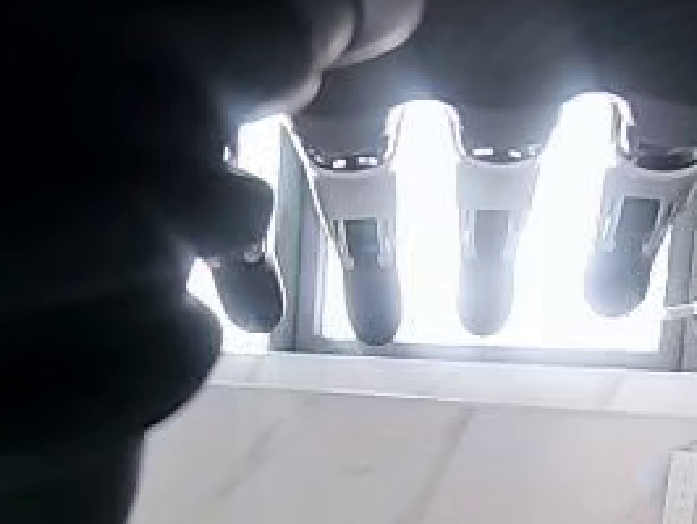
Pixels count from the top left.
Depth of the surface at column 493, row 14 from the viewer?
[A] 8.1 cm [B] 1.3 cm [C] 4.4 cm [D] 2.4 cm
[A] 8.1 cm
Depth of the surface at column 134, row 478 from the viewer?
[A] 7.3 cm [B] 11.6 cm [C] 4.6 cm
[A] 7.3 cm
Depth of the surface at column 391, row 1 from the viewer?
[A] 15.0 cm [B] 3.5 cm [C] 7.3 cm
[C] 7.3 cm
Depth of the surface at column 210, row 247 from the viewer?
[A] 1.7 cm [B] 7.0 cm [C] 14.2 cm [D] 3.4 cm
[B] 7.0 cm
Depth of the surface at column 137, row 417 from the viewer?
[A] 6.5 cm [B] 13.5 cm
[A] 6.5 cm
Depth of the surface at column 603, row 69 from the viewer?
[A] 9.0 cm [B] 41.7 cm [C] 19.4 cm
[A] 9.0 cm
